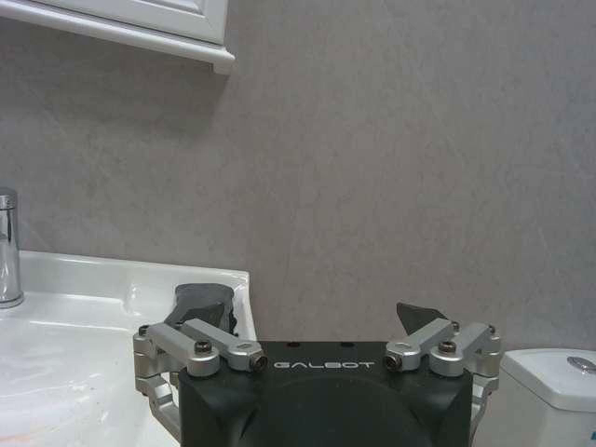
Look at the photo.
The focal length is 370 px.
range to the point at <297, 149>:
69 cm
viewer distance to the point at <363, 192>:
73 cm
the point at <489, 433> depth (from camera):
89 cm
distance from camera to the point at <104, 19>:
48 cm
